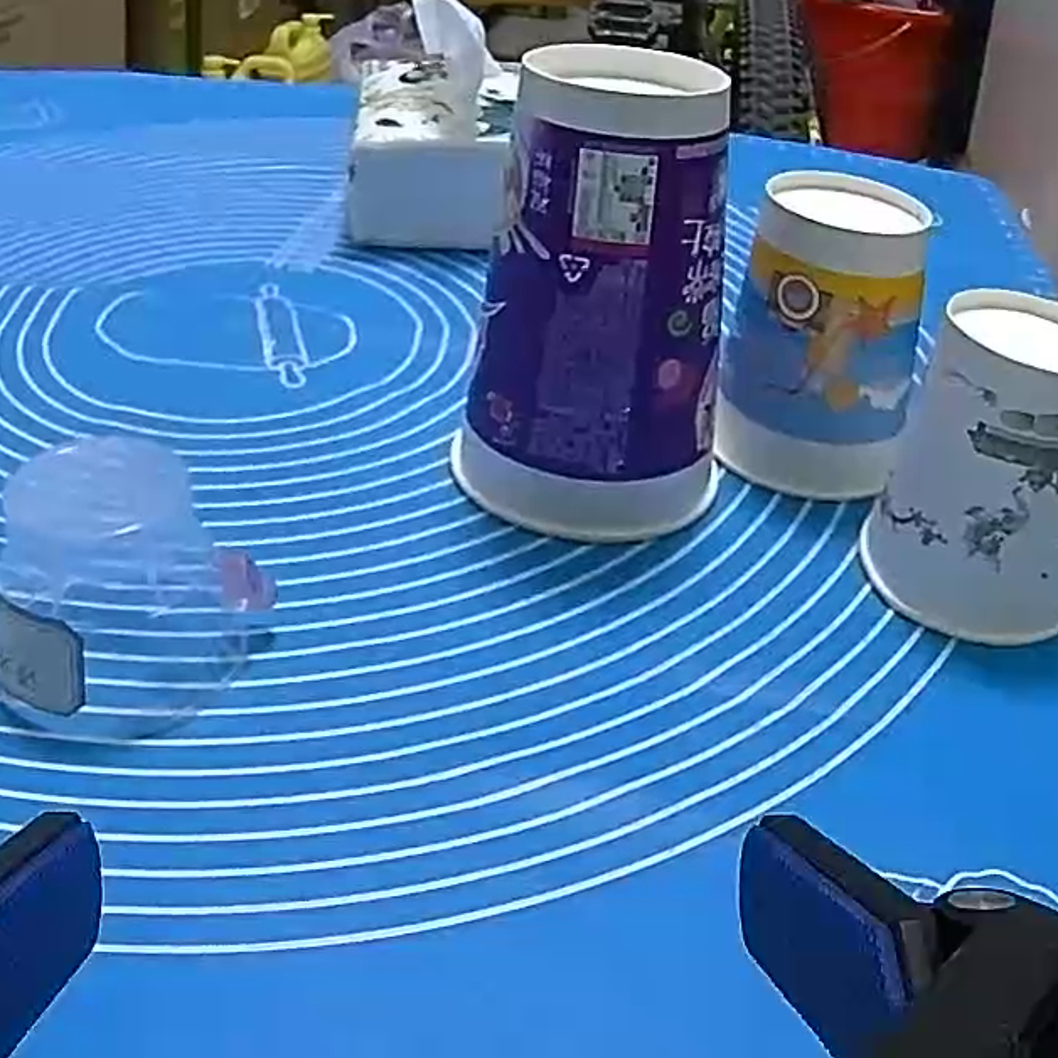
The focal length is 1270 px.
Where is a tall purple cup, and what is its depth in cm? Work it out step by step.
Position in the image: (593, 295)
Edges: (484, 288), (721, 298)
Apparent size = √((721 − 484)² + (298 − 288)²) = 237 px
Actual size ≈ 6.3 cm
Distance = focal length × actual size / apparent size = 1270 × 6.3 / 237 = 33.8 cm
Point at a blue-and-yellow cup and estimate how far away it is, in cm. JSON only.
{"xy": [831, 331], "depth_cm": 34.2}
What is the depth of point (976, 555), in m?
0.30
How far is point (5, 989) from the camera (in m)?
0.11
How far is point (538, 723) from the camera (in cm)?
28.4
